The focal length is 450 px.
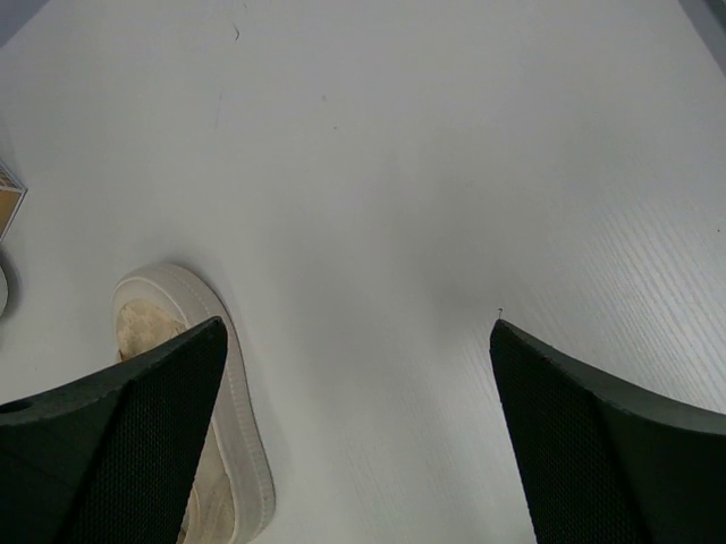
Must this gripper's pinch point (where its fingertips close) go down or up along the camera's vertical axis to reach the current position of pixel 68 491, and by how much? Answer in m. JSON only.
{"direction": "down", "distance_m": 0.020}

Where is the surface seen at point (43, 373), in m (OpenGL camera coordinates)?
(-0.357, -0.113, -0.489)

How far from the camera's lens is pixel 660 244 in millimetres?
271

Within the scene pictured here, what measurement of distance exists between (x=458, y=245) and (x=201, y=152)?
257 millimetres

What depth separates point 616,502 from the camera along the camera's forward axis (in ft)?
0.230

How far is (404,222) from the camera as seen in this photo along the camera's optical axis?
0.335 meters

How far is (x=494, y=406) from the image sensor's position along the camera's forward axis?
306 mm

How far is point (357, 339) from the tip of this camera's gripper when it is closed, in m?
0.200

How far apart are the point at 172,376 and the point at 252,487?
0.923 ft

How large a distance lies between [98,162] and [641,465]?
537mm

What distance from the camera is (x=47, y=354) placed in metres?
0.488

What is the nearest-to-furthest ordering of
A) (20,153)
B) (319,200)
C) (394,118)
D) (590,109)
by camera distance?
1. (590,109)
2. (394,118)
3. (319,200)
4. (20,153)

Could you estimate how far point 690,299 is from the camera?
26.5cm

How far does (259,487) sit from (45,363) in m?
0.308

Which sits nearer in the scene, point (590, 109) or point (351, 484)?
point (590, 109)

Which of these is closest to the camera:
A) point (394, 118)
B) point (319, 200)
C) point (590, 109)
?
point (590, 109)

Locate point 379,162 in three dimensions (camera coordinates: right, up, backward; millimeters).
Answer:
(11, 84, -344)

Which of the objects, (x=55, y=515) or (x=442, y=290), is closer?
(x=55, y=515)

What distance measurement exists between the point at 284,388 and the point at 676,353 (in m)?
0.280

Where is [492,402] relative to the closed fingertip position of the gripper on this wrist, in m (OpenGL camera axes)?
(0.091, -0.073, -0.157)

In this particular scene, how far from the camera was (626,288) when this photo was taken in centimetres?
27.8

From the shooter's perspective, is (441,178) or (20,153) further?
(20,153)

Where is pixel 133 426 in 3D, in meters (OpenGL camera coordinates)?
(-0.050, -0.034, -0.095)

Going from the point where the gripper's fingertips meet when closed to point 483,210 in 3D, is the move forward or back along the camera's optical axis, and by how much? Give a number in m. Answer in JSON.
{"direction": "forward", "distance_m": 0.164}

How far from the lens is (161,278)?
0.372 m

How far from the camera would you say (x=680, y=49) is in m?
0.271

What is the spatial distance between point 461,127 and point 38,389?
0.524m
